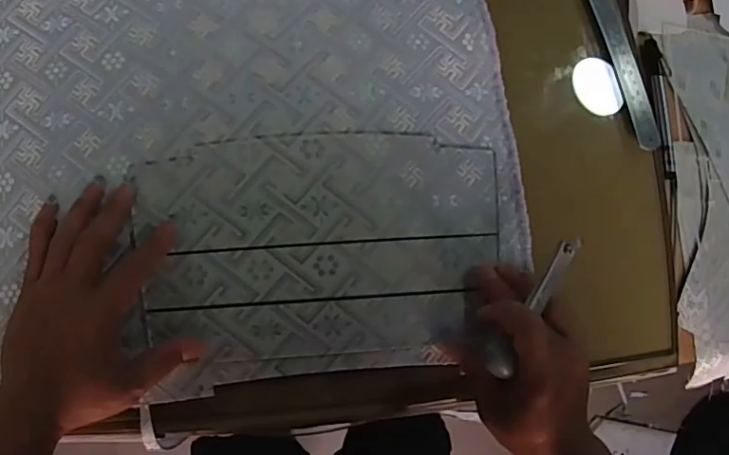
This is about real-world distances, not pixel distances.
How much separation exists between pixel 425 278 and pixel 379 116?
12.4 centimetres

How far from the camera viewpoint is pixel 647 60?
509 millimetres

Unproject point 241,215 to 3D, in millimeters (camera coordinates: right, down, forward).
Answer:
(-85, -9, 400)

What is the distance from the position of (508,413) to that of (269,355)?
0.173 meters

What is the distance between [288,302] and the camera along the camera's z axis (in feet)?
1.309

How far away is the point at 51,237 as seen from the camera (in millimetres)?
357

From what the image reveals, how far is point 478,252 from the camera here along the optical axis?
16.86 inches

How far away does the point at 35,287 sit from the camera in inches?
13.35

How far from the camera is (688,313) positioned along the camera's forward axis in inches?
18.93

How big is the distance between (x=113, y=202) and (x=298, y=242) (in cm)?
13.3

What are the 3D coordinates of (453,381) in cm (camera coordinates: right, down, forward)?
(6.8, 11.1, 41.6)

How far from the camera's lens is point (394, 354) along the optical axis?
40.8 cm

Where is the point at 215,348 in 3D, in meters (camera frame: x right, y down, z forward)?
(-0.102, 0.083, 0.385)

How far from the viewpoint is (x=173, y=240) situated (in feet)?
1.268

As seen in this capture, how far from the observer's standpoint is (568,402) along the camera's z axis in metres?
0.358
